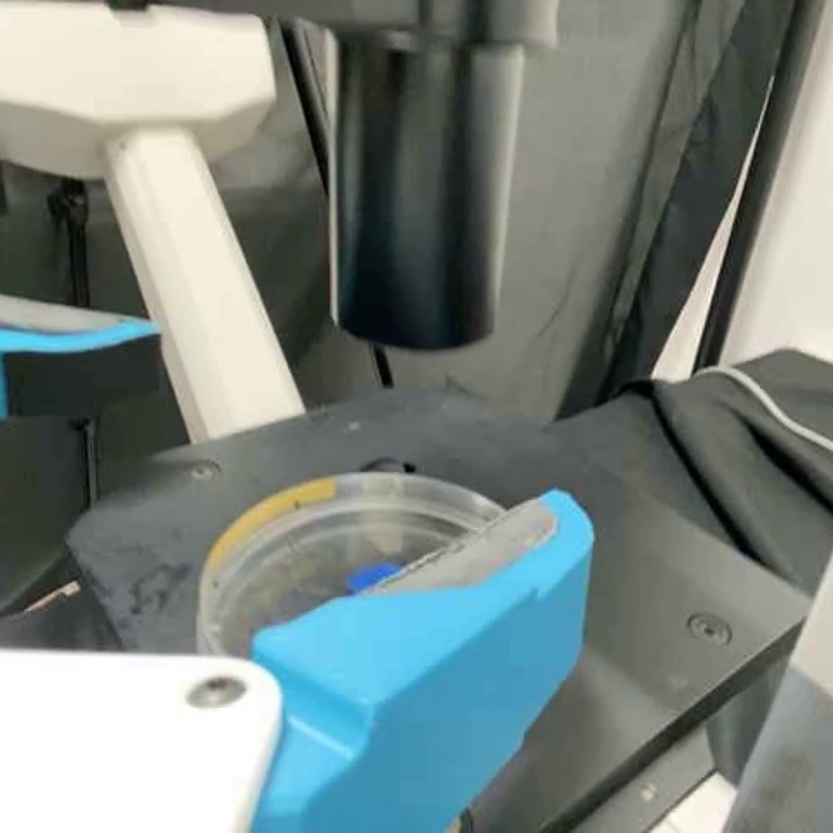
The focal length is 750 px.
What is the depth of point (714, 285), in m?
1.086
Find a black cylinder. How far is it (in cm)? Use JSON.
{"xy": [426, 111], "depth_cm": 16.6}
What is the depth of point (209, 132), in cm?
35.8
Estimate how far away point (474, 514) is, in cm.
21.7
